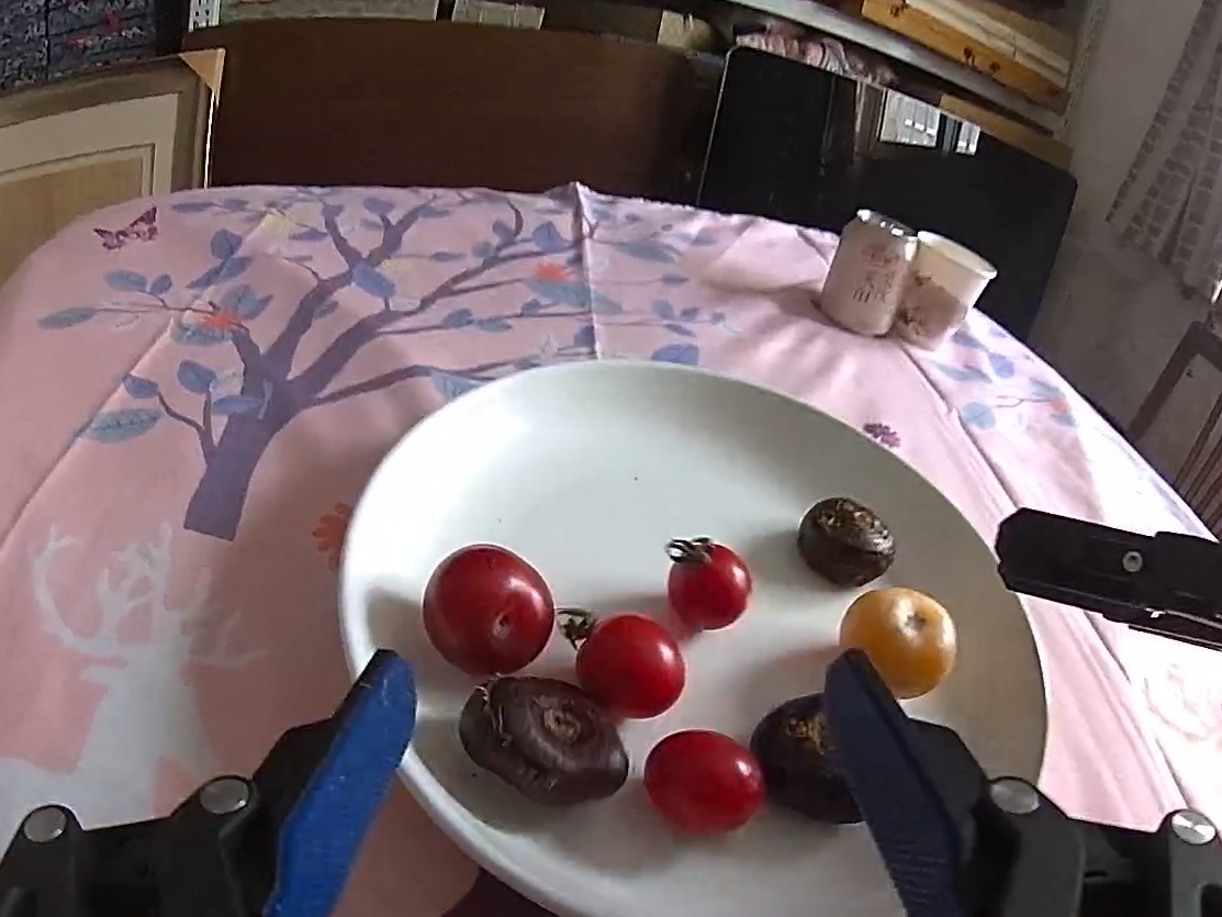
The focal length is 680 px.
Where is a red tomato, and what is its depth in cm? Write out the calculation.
Position in the image: (484, 606)
Edges: (433, 575), (541, 647)
Size in pixels = √((541 − 433)² + (647 − 575)²) = 130 px
Physical size ≈ 3.8 cm
Depth = focal length × physical size / size in pixels = 680 × 3.8 / 130 = 19.9 cm
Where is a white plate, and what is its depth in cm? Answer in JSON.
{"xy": [582, 467], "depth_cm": 28.5}
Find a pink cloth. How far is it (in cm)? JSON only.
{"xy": [69, 586], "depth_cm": 18.4}
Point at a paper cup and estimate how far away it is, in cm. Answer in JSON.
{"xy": [948, 274], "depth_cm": 47.4}
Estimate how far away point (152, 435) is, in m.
0.25
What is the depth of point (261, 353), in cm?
32.2
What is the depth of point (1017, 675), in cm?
21.7
